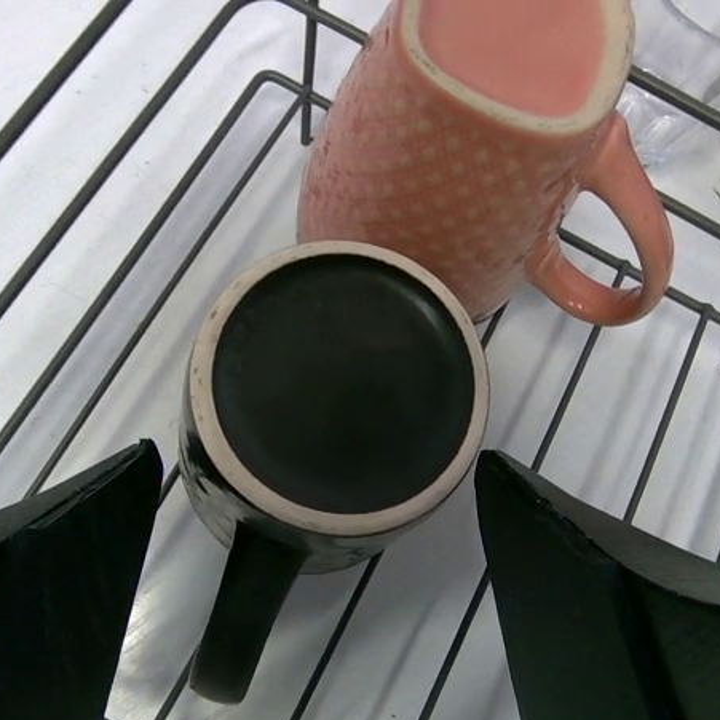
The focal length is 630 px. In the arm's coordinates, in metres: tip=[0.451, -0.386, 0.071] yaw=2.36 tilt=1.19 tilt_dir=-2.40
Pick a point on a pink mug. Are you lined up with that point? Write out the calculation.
Pink mug: at (473, 120)
Spot straight below the gripper: (316, 461)
Offset right in the picture ≈ 0.022 m
Offset up in the picture ≈ 0.050 m
Picture right, in the arm's axes = (cos(yaw), sin(yaw)) = (cos(2.36), sin(2.36)) = (-0.710, 0.704)
Picture up, in the arm's axes = (-sin(yaw), cos(yaw)) = (-0.704, -0.710)
Move = offset right × picture right + offset up × picture up = 0.022 × (-0.710, 0.704) + 0.050 × (-0.704, -0.710) = (-0.051, -0.020) m
Target = tip + move = (0.451, -0.386) + (-0.051, -0.020) = (0.400, -0.406) m
Length of the move = √((-0.051)² + (-0.020)²) = 0.055 m
Lined up (within 0.02 m)? 0.055 ≥ 0.02, so no
